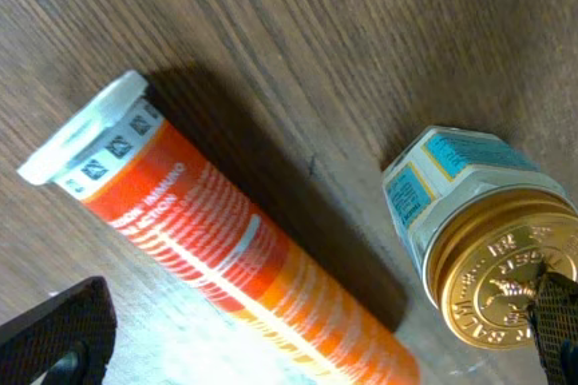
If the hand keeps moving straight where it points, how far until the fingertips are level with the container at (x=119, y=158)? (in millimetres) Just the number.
15
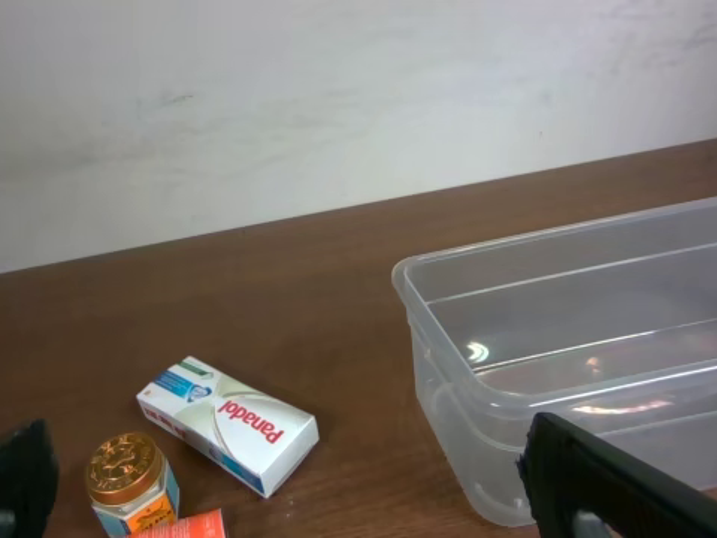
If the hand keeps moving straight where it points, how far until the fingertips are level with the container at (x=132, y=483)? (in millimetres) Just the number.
98
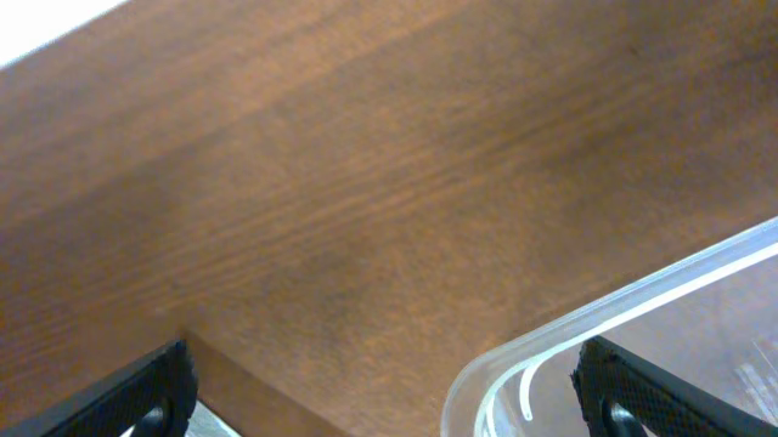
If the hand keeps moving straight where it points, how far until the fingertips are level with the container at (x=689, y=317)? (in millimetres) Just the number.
61
